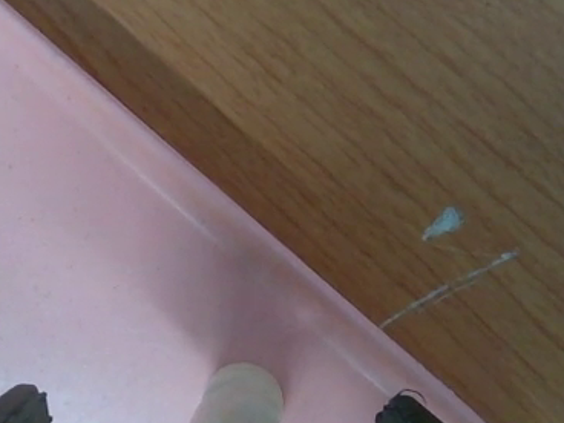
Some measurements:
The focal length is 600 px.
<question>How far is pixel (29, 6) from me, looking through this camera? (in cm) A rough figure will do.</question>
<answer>13 cm</answer>
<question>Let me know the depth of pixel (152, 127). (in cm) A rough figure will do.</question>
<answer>12 cm</answer>
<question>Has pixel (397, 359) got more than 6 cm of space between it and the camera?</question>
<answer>Yes</answer>
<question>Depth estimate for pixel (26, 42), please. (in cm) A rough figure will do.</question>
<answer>12 cm</answer>
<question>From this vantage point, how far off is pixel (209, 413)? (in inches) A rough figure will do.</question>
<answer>4 in</answer>
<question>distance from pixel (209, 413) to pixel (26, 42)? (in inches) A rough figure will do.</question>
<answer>3 in</answer>
